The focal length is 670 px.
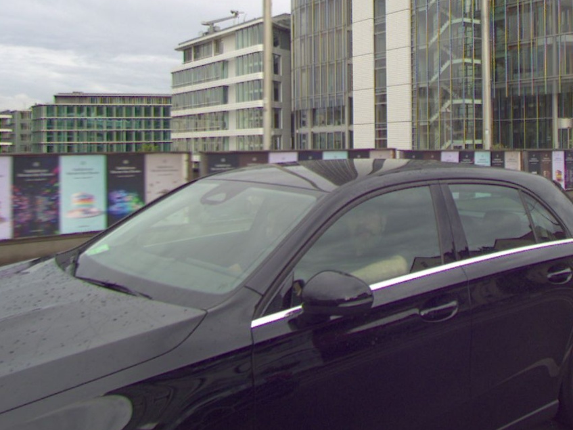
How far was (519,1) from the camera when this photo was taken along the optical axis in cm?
6098

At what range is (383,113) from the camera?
71903 millimetres

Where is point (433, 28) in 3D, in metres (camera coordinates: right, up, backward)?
(15.45, 18.39, -66.78)

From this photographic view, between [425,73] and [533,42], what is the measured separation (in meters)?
11.2

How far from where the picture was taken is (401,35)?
6604cm

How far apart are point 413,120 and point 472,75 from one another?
27.0 feet

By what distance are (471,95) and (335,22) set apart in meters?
19.7

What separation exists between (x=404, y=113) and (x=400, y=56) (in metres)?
5.66

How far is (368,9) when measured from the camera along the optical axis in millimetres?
70117

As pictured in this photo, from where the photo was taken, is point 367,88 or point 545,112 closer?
point 545,112

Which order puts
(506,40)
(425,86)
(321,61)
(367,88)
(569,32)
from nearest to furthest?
(569,32)
(506,40)
(425,86)
(367,88)
(321,61)

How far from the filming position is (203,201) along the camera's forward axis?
3714mm

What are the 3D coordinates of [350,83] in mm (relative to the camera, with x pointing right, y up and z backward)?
(7560, 14225, -74461)

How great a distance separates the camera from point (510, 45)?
62.8 m

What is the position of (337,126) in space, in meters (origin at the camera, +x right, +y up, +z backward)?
(6.28, 9.94, -77.13)

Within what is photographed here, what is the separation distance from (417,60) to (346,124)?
1291 cm

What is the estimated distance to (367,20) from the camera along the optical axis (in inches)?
2770

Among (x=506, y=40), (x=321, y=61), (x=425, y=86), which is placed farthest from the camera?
(x=321, y=61)

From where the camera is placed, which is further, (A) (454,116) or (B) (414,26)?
(B) (414,26)

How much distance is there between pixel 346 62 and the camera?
74160mm

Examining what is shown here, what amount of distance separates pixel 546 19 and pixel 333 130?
90.2ft

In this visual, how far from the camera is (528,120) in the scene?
62494mm

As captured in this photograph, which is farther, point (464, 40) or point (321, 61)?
point (321, 61)
